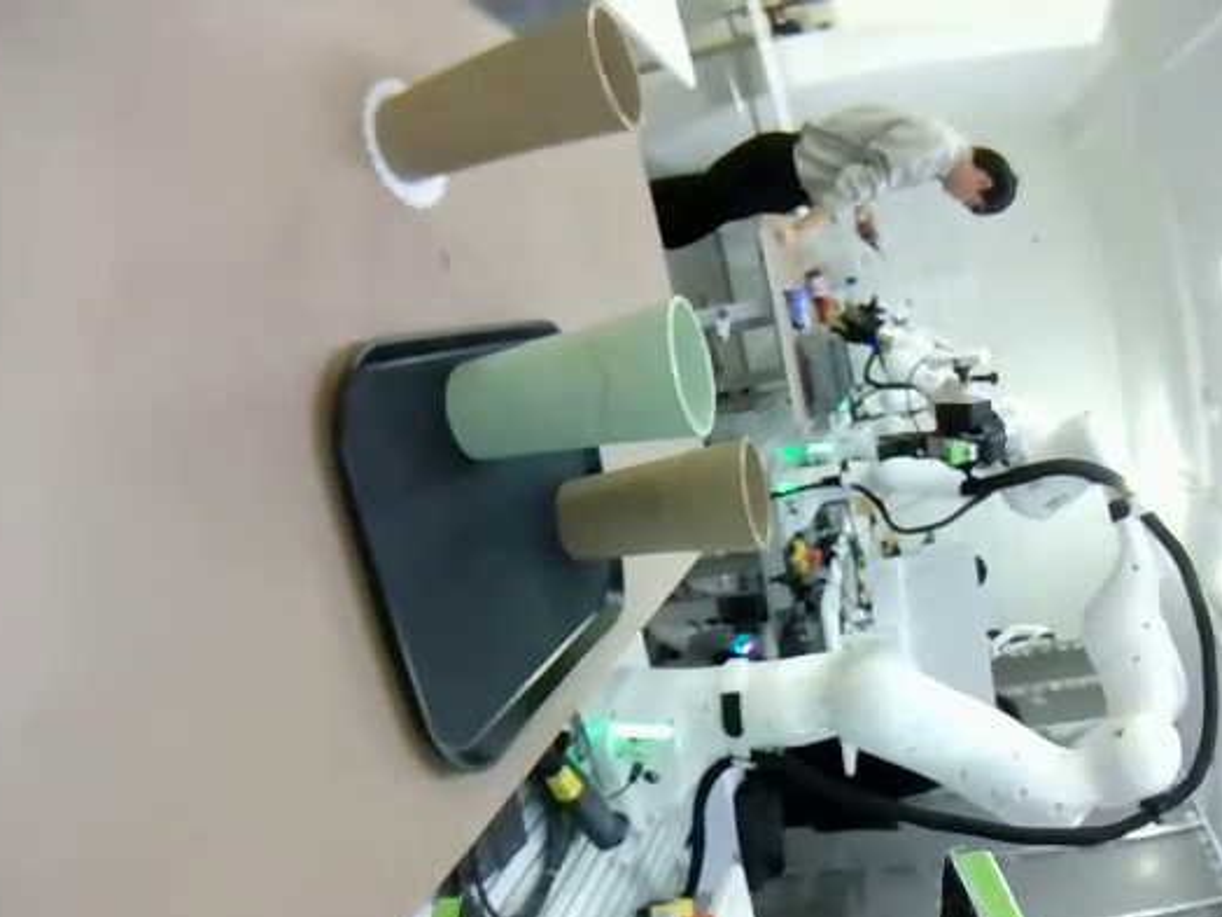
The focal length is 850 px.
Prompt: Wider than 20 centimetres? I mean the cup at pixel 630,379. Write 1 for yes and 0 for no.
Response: 0

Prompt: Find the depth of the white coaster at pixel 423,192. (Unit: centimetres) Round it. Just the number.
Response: 52

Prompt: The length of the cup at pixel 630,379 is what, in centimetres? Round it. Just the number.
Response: 17

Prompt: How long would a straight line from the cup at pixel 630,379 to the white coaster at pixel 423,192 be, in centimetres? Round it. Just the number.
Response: 21

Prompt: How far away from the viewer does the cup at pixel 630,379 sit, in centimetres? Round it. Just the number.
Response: 48

